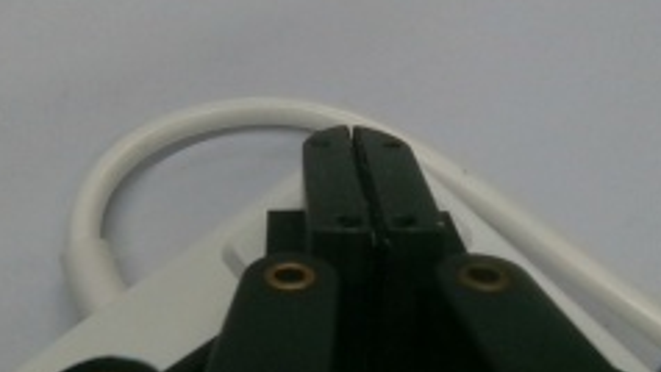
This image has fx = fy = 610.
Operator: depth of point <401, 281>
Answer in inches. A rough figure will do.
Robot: 3 inches
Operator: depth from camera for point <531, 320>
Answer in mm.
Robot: 67 millimetres
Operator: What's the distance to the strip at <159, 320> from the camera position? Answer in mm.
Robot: 102 millimetres
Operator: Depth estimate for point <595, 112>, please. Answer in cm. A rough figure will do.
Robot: 16 centimetres
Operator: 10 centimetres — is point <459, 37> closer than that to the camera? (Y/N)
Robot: N
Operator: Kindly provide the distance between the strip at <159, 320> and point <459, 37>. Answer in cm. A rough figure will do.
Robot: 12 centimetres
